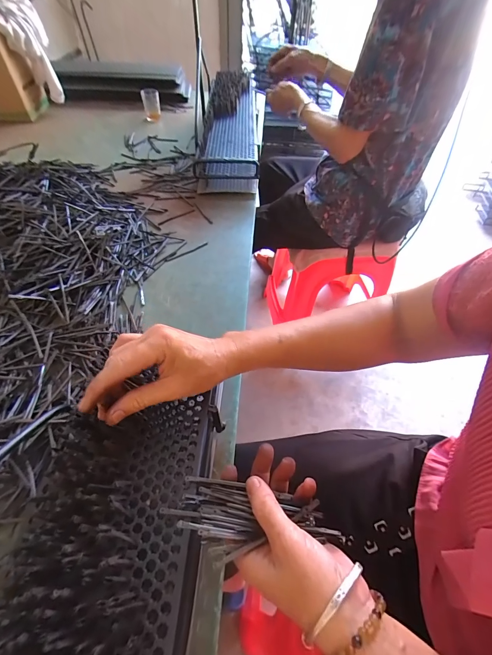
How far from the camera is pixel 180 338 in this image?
0.264 meters

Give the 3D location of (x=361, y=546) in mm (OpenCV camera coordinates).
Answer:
(128, 243, 335)

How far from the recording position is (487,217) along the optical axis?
5.867ft

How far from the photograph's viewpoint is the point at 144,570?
9.25 inches

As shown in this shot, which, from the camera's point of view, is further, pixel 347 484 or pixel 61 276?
pixel 61 276

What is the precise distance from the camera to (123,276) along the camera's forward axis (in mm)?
556

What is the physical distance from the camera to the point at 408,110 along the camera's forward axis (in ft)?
1.854

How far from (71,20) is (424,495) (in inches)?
100.15

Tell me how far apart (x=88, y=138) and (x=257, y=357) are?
1.072 metres

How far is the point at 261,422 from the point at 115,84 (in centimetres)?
132.0

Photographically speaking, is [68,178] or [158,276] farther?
[68,178]

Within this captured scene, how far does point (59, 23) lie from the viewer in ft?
5.461

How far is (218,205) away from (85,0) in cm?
157.9

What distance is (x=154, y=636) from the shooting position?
8.38 inches

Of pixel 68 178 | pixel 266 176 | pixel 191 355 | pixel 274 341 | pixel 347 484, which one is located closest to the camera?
pixel 191 355

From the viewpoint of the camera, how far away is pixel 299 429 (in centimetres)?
99.1

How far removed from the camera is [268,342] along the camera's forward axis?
0.999ft

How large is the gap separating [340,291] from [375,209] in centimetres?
69.5

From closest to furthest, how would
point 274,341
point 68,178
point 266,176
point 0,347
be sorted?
point 274,341, point 0,347, point 68,178, point 266,176

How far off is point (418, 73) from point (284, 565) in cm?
71.8

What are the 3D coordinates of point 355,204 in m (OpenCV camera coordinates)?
(0.267, -0.301, 0.741)

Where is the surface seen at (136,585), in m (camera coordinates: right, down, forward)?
(-0.083, 0.197, 0.229)

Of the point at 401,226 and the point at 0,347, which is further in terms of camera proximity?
the point at 401,226
